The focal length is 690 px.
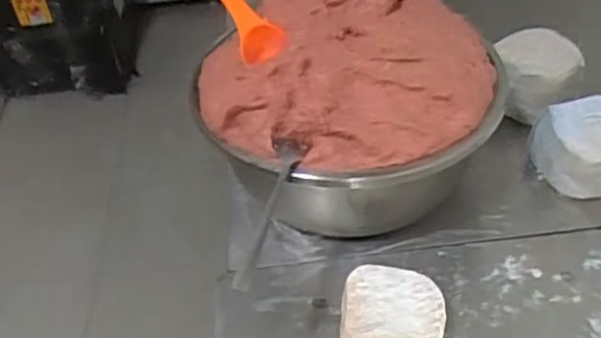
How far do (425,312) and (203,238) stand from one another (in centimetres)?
120.6

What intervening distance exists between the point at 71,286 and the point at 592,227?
1.516 meters

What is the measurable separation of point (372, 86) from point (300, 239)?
0.592 feet

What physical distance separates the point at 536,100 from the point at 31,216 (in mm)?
1582

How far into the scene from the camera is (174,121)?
1864mm

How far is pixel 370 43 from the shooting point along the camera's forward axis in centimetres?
58.7

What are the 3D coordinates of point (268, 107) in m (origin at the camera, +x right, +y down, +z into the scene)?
(-0.026, -0.050, 0.568)

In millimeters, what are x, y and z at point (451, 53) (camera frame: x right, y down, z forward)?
(129, -99, 586)

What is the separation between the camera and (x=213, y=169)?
68.97 inches

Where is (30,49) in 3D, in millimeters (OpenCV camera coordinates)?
(-841, -372, 2194)

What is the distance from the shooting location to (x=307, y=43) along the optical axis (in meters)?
0.579

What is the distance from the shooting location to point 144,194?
5.987 ft

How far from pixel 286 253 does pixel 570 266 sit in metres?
0.264

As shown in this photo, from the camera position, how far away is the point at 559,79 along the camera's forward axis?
0.718 metres

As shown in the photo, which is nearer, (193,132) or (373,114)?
(373,114)

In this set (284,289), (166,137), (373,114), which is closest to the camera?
(373,114)

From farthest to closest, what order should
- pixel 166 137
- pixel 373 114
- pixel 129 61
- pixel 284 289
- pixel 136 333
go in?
1. pixel 129 61
2. pixel 166 137
3. pixel 136 333
4. pixel 284 289
5. pixel 373 114

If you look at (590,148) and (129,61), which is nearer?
(590,148)

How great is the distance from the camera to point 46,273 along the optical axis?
1875 mm

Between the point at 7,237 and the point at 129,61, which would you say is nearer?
the point at 7,237

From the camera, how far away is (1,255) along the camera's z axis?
1.914 m

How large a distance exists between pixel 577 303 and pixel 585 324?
2.3 cm

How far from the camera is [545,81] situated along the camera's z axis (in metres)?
0.715
